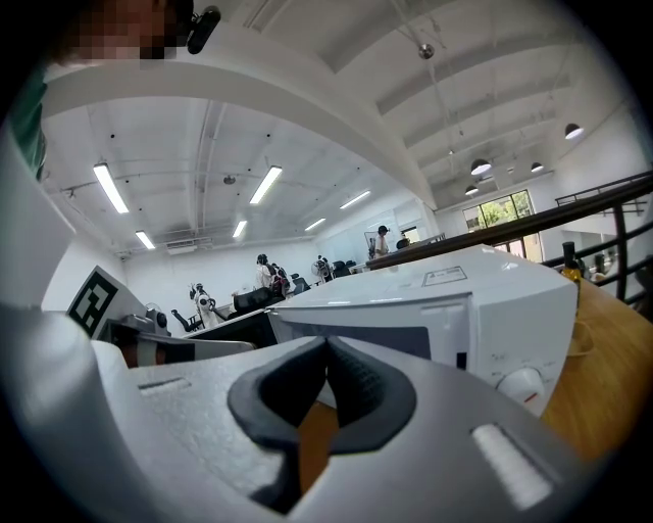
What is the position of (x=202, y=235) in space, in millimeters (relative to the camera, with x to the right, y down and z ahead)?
(-3899, -801, 4032)

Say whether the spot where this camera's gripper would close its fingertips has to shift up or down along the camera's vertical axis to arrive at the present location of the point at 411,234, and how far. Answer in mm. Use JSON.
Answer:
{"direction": "up", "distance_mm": 969}

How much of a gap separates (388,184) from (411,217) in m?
1.369

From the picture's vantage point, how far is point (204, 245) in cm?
415.7

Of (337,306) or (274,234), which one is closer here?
(337,306)

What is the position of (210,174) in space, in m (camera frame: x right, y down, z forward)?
(-2.300, -1.716, 2.384)

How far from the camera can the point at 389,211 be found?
5067 millimetres

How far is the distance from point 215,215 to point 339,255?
4.148 metres

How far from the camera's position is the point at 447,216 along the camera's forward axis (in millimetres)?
4648

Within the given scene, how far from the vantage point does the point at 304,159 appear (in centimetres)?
312.1

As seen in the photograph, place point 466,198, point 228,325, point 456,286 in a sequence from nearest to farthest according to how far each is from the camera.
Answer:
1. point 456,286
2. point 228,325
3. point 466,198

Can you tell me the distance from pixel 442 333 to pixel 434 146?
4.817 meters

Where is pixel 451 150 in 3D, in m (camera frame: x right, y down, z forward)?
(3.352, -2.982, 2.958)

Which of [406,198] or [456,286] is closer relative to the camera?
[456,286]

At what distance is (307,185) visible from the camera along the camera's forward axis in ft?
12.881

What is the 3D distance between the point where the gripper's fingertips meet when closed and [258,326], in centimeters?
25.3

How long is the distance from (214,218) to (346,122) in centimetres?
432.1

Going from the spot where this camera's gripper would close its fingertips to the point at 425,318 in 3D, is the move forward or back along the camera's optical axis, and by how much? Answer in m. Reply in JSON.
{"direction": "forward", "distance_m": 0.025}

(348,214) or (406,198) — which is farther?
(348,214)

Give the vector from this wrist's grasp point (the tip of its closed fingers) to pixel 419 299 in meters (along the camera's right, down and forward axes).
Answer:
(0.095, -0.016, 0.025)

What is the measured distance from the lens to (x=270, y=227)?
528.7 cm

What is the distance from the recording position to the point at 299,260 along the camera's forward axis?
558.9 centimetres

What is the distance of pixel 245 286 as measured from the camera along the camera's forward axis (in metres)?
4.691

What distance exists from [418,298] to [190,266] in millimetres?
5884

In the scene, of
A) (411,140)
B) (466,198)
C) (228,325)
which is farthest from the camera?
(466,198)

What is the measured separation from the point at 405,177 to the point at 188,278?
6.321 meters

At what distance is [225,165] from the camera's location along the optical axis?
8.012ft
